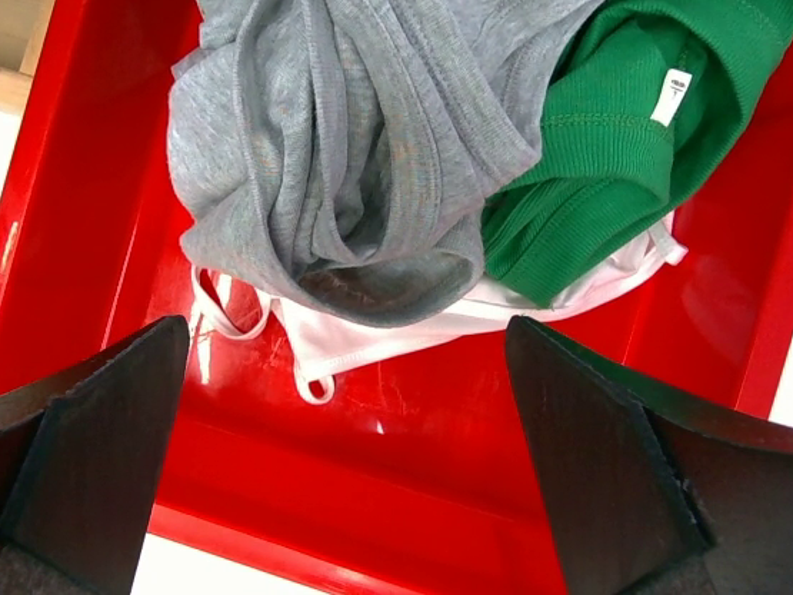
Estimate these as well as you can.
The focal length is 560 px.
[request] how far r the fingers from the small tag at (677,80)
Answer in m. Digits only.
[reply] 0.147
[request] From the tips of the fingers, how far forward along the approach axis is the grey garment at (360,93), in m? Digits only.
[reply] 0.054
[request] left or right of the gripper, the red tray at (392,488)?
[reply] right
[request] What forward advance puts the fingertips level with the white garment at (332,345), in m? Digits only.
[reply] 0.057
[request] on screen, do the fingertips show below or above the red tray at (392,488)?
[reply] above
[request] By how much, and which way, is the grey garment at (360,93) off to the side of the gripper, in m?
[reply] right by 0.005
